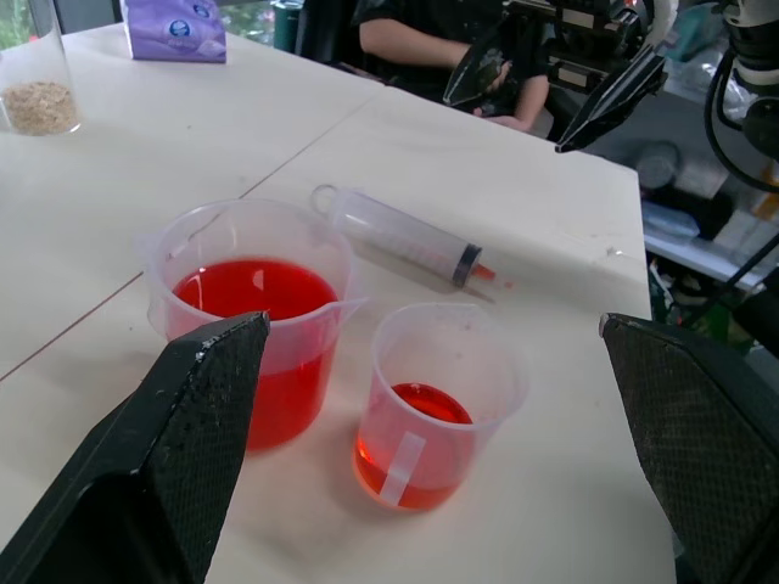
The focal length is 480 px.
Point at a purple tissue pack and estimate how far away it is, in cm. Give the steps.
Location: (166, 29)
Edge pixels: (127, 31), (224, 31)
Span in the image = 224 - 127 = 97 px
Actual span ≈ 11.6 cm
Depth = focal length × actual span / span in the image = 480 × 11.6 / 97 = 57.4 cm
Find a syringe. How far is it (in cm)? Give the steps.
Location: (360, 218)
Edge pixels: (404, 258), (421, 220)
Span in the image = √((421 - 404)² + (258 - 220)²) = 42 px
Actual span ≈ 3.5 cm
Depth = focal length × actual span / span in the image = 480 × 3.5 / 42 = 40.0 cm
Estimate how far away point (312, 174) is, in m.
0.486
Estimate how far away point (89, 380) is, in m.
0.265
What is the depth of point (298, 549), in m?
0.221
